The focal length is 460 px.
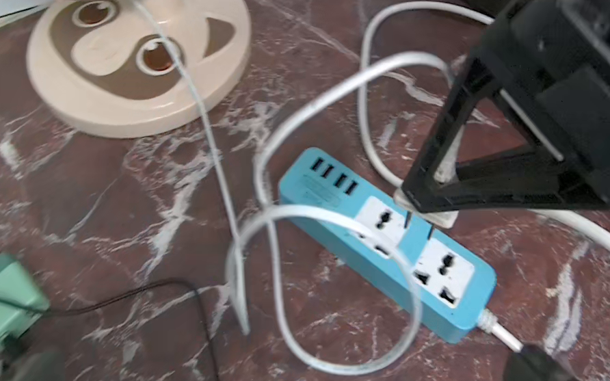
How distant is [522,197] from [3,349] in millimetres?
324

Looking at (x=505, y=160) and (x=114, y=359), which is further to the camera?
(x=114, y=359)

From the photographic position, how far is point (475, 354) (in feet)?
1.12

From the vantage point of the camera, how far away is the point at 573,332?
0.35 metres

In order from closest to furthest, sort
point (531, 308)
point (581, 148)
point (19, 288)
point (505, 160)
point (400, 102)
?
point (581, 148) → point (505, 160) → point (19, 288) → point (531, 308) → point (400, 102)

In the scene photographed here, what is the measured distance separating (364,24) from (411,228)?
0.24 metres

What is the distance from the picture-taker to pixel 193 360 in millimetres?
330

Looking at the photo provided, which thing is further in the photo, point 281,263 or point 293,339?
point 281,263

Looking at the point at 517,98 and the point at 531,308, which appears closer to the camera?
the point at 517,98

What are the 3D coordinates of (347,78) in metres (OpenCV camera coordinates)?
(0.041, -0.105, 0.446)

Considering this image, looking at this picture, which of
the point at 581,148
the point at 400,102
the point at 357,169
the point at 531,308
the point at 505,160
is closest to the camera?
the point at 581,148

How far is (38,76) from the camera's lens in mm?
404

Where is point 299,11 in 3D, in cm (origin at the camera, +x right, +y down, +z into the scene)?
(-0.6, -18.5, 48.4)

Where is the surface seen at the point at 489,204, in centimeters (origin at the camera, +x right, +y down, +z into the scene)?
(7.5, 0.4, 19.5)

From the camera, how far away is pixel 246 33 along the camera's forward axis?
0.44 metres

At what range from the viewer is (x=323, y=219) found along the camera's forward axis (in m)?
0.34

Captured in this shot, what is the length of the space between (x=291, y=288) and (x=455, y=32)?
0.31 meters

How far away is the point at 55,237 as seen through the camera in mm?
363

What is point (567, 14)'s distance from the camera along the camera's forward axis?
0.390 feet

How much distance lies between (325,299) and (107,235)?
17.5 centimetres

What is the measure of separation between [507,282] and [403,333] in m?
0.09

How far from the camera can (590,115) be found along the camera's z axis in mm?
128

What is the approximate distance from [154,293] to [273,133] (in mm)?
157
